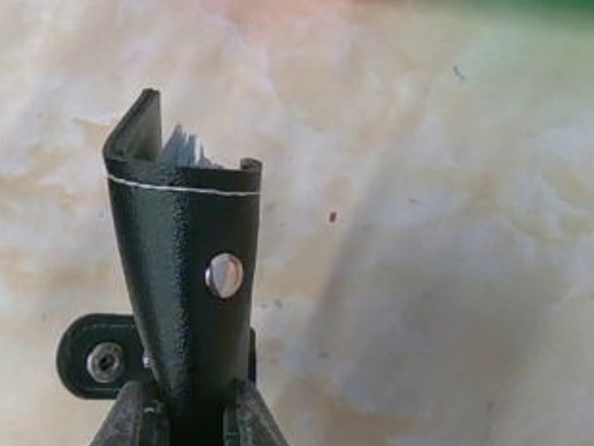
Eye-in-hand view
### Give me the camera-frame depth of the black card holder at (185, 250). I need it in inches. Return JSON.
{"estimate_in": 4.7}

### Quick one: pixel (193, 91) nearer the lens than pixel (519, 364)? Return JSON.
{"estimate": false}

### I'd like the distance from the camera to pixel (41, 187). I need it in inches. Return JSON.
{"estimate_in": 12.1}

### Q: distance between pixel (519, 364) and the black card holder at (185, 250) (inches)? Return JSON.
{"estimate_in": 4.9}

